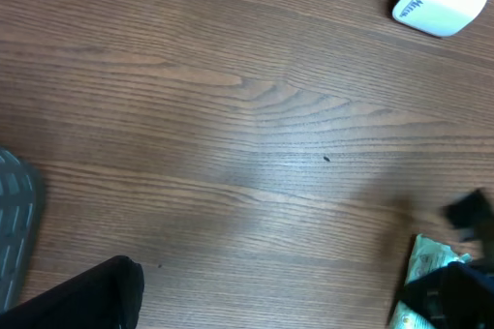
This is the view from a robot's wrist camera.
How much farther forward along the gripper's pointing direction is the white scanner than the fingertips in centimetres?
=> 32.8 cm
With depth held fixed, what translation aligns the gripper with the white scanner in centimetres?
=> right 16.9 cm, up 7.2 cm
